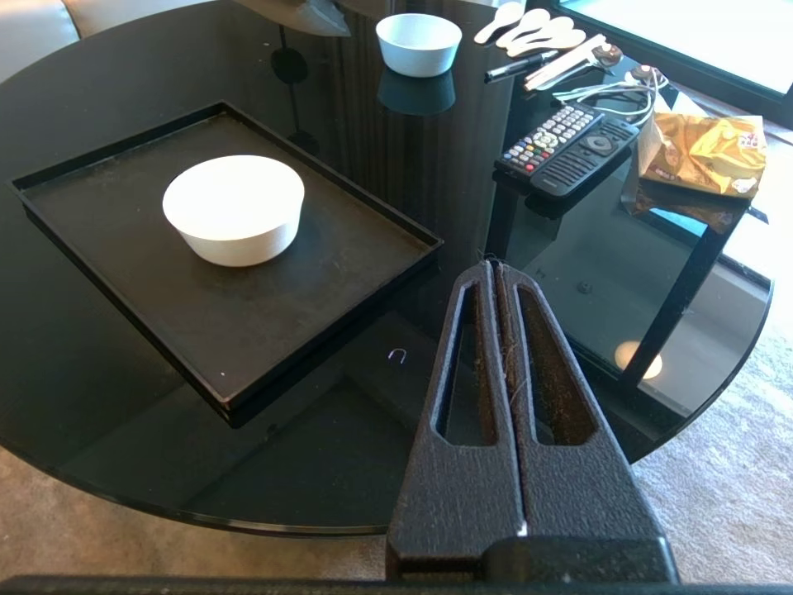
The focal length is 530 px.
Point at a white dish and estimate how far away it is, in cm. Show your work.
Position in the image: (232, 203)
Edge pixels: (163, 211), (300, 211)
Size in pixels = 300 - 163 = 137 px
True size ≈ 11.4 cm
Distance = focal length · true size / size in pixels = 530 · 11.4 / 137 = 44.1 cm
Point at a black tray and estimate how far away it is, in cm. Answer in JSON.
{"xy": [232, 321], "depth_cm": 44.6}
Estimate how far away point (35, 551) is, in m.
0.702
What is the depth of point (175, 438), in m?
0.380
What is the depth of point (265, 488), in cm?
36.2
